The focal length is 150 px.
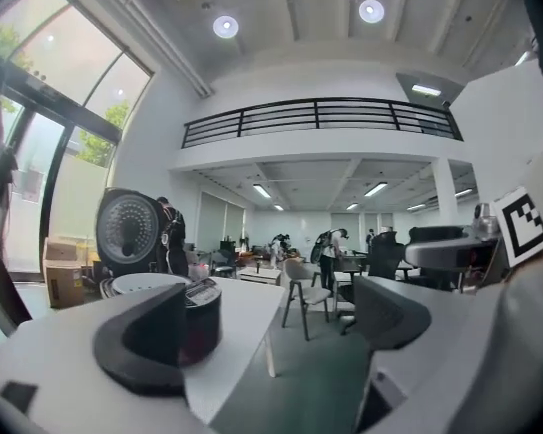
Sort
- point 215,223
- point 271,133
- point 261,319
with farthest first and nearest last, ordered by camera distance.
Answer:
1. point 215,223
2. point 271,133
3. point 261,319

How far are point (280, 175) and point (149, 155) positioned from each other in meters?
3.011

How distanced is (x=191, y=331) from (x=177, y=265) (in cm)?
208.8

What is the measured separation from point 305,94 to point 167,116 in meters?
3.085

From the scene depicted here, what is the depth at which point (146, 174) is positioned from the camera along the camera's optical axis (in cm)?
241.8

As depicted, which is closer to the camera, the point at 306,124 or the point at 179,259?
the point at 179,259

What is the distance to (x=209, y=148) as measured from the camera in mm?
2653

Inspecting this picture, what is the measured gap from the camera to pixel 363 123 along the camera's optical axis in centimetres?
214.5

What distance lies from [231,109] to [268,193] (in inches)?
99.83

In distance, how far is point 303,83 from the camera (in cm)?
246.4

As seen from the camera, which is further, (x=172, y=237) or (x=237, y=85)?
(x=237, y=85)

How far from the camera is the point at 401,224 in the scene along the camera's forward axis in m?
5.138

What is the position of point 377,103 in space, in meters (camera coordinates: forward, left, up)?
(2.052, -2.013, 2.112)

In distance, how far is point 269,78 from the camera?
2.682 m

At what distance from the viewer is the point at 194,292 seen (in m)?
0.314

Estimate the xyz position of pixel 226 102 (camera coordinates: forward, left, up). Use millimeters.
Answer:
(3000, 1096, 2758)

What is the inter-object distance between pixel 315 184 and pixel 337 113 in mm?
2113

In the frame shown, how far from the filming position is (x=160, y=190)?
2.772 metres

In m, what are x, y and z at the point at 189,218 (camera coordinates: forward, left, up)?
(3.672, 2.139, -0.059)

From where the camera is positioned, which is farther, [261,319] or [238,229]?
[238,229]

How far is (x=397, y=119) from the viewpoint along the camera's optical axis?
1969mm

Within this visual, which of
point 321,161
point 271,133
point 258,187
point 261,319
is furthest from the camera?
point 258,187

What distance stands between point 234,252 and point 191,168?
116.50 inches
